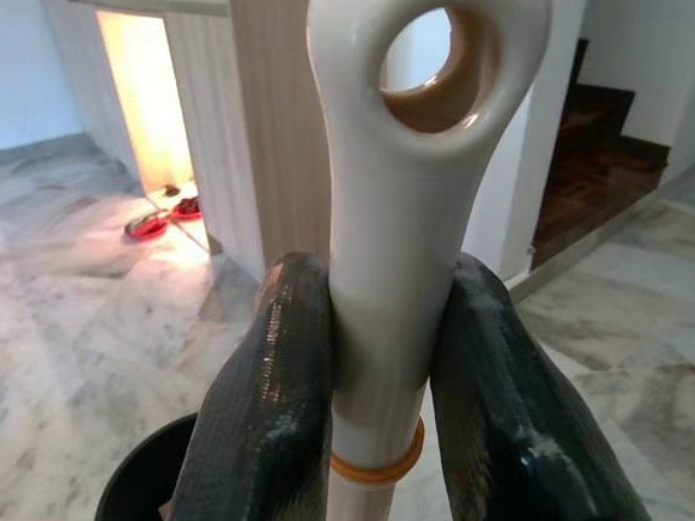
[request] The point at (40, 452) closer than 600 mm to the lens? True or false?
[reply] false
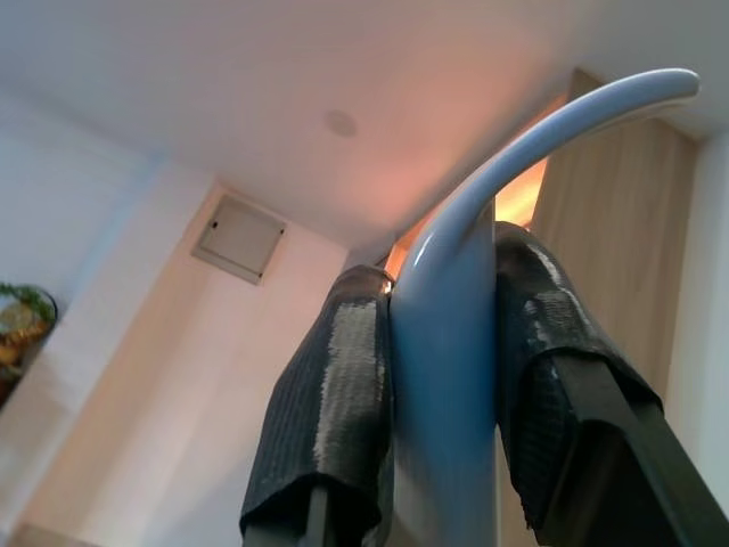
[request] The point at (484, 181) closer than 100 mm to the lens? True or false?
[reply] true
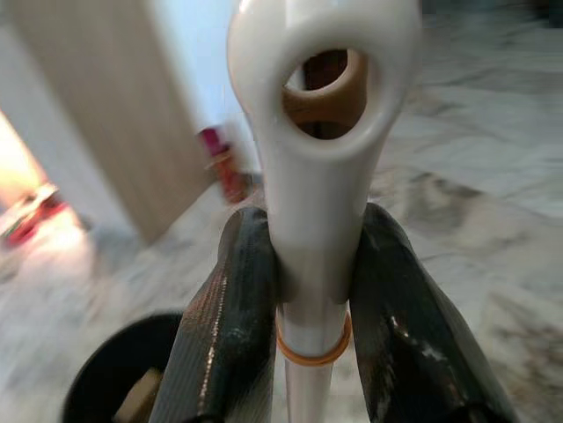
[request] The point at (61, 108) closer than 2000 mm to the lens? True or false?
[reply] true
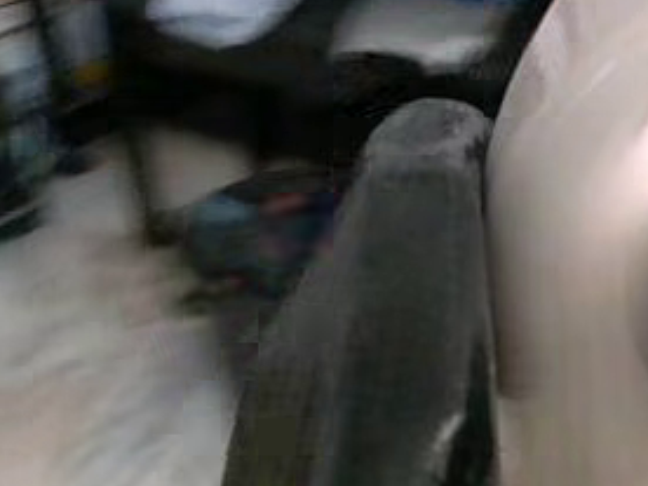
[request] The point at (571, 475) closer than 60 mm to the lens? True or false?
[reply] false
